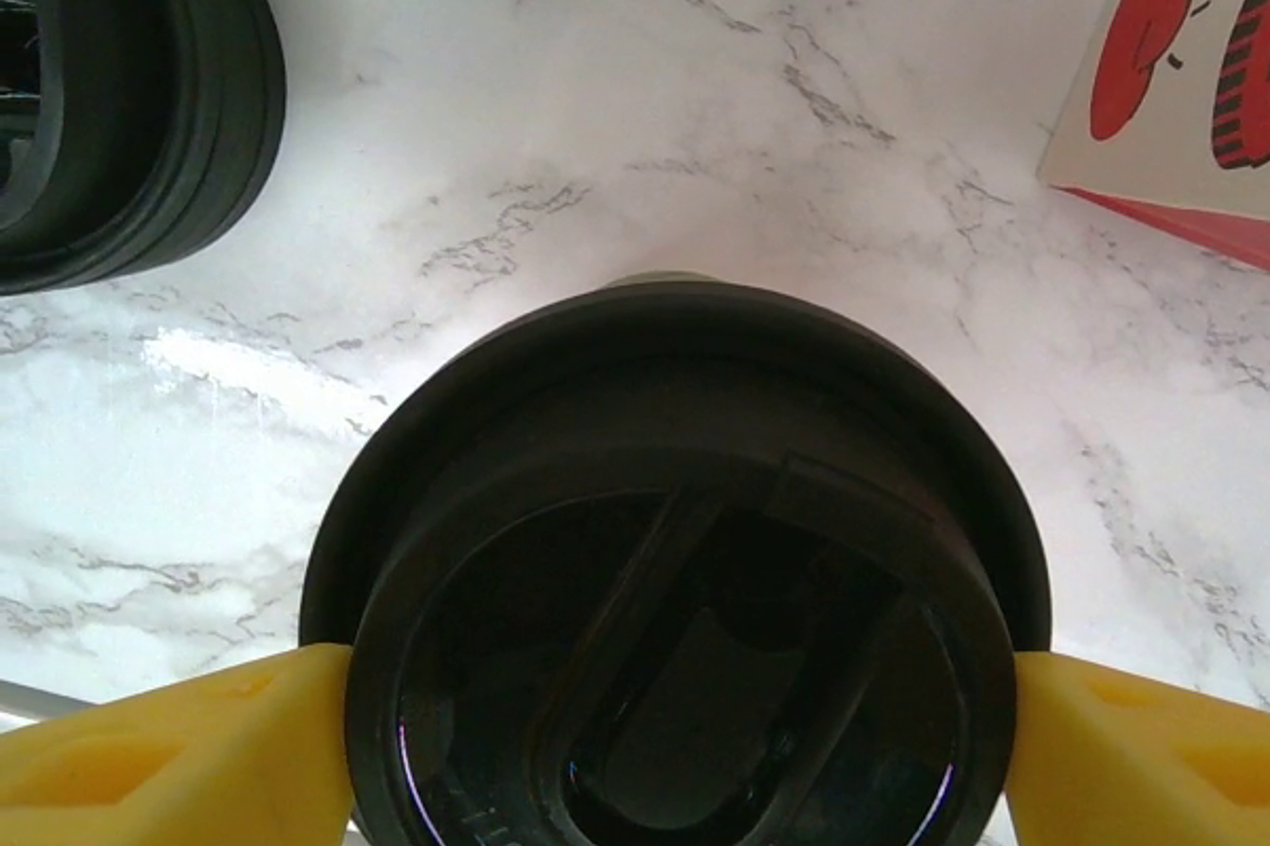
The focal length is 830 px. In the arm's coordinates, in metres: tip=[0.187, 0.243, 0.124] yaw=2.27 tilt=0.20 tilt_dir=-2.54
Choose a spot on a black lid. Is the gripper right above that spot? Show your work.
Black lid: pixel (679, 591)
Spot straight below the gripper: (681, 692)
Gap right in the image: about 0.000 m
Gap up in the image: about 0.017 m
Image right, in the arm's axes = (cos(yaw), sin(yaw)) = (cos(2.27), sin(2.27)) = (-0.644, 0.765)
Image up, in the arm's axes = (-sin(yaw), cos(yaw)) = (-0.765, -0.644)
Move = gap right * image right + gap up * image up = 0.000 * (-0.644, 0.765) + 0.017 * (-0.765, -0.644) = (-0.013, -0.011) m
Goal = tip + move = (0.187, 0.243) + (-0.013, -0.011) = (0.174, 0.232) m
Distance to move = sqrt((-0.013)^2 + (-0.011)^2) = 0.017 m
Lined up (within 0.02 m)? 0.017 < 0.02, so yes
